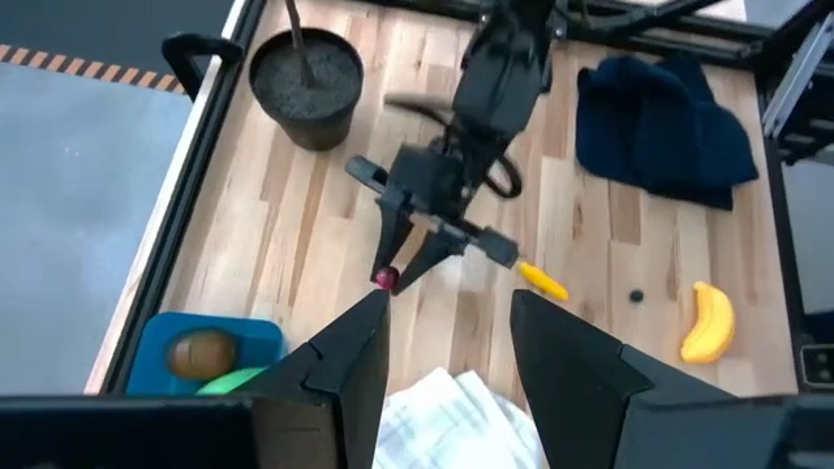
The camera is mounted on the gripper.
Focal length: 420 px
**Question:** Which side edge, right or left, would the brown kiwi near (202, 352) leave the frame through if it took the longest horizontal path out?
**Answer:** Right

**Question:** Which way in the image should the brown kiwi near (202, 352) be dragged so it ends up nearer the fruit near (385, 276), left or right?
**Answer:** Right

